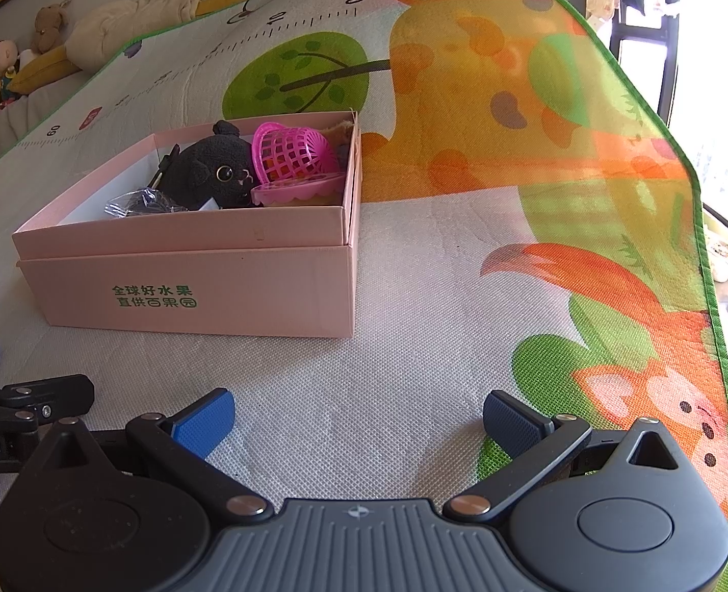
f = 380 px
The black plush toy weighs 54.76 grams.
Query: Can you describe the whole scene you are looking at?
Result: A pink box with green Chinese writing sits on a mat or cloth printed with colourful cartoon pictures, including an orange animal. The box holds a black plush toy, a bright pink plastic basket and some other small items. My open gripper is in the foreground, and some soft toys are in the background at the upper left.
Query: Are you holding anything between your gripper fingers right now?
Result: No, there is nothing between my gripper fingers.
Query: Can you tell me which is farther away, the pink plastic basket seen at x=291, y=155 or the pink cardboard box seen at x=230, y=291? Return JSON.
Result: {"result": "pink plastic basket"}
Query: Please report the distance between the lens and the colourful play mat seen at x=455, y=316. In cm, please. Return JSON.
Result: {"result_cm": 20.0}
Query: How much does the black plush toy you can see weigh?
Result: The black plush toy weighs 54.76 grams.
